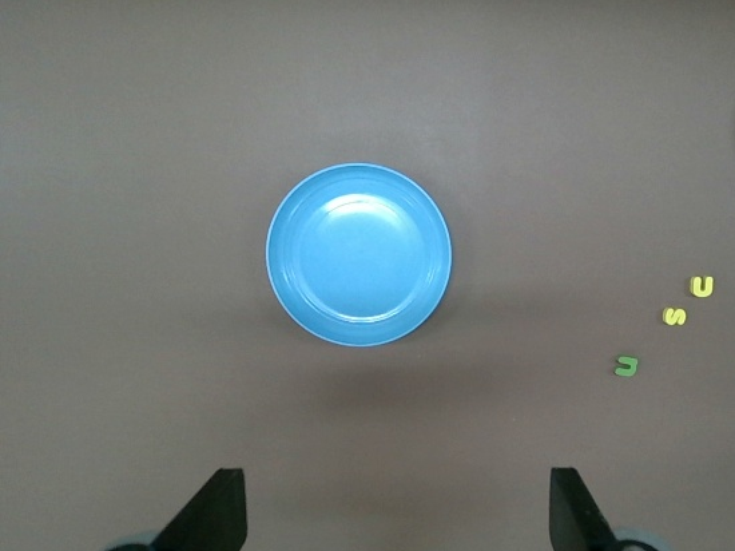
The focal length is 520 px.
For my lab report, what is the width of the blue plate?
approx. 19.9 cm

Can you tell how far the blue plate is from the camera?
approx. 57.2 cm

